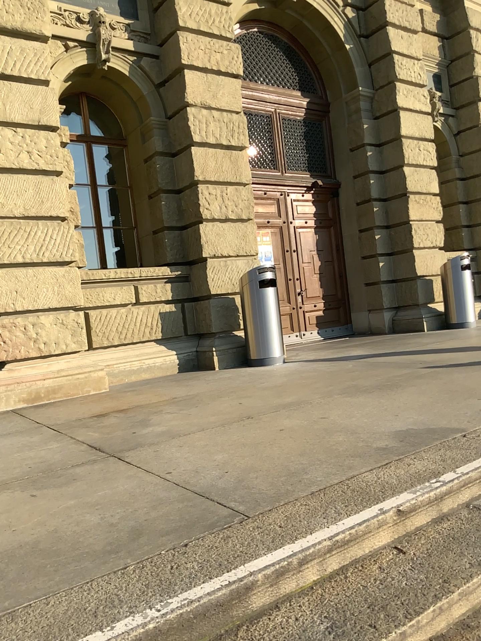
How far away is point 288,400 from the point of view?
4129 mm

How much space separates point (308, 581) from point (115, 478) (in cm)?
119

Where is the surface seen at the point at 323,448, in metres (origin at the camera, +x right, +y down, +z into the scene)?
(0.43, 0.69, 2.72)

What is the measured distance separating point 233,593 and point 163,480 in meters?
0.99

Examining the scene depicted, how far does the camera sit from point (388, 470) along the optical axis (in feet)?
7.45

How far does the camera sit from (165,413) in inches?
160

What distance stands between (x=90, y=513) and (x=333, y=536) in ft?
3.22

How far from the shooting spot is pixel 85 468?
9.11 feet

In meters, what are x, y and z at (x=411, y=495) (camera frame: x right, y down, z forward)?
(0.65, 0.69, 2.02)

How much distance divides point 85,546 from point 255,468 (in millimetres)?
909

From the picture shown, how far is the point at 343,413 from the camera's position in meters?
3.48

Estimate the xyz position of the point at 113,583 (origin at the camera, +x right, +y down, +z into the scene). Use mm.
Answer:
(-374, 797, 1569)

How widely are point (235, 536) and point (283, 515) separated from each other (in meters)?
0.21

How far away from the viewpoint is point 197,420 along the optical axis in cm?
367

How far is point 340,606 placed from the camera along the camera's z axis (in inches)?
62.7

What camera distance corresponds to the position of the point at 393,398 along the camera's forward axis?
3.83 m

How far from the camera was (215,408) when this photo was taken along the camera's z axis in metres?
4.08
